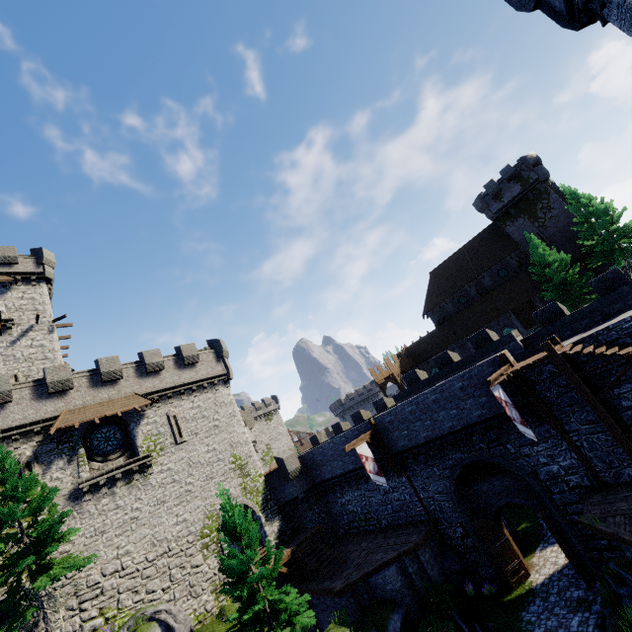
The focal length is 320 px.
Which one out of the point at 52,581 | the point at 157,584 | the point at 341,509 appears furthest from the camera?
the point at 341,509

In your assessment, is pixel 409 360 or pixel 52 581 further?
pixel 409 360

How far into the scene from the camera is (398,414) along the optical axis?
67.8ft

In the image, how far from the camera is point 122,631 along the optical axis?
14.6m

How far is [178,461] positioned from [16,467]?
9.27 meters

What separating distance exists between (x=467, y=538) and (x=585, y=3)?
82.1 feet

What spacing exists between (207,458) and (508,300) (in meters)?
36.6

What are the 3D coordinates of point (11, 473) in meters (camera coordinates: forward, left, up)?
(15.57, 15.01, -7.76)

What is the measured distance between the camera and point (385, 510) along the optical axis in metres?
22.7

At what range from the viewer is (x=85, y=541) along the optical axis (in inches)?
720

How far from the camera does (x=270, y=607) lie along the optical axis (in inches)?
558

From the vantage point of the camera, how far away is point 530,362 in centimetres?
1403

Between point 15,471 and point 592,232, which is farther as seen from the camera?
point 592,232

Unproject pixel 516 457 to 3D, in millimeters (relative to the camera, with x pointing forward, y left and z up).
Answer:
(16531, -10513, -7413)

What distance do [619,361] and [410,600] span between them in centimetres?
1608

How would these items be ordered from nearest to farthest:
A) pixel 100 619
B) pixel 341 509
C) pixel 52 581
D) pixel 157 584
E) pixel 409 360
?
pixel 52 581, pixel 100 619, pixel 157 584, pixel 341 509, pixel 409 360

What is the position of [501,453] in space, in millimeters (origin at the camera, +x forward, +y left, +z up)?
(17031, -9979, -7425)

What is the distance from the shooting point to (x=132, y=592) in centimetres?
1783

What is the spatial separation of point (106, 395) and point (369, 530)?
21.8m

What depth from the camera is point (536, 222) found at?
3762 centimetres

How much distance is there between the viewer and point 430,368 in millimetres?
45344

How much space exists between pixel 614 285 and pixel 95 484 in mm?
31742

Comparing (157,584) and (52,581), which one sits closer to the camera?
(52,581)
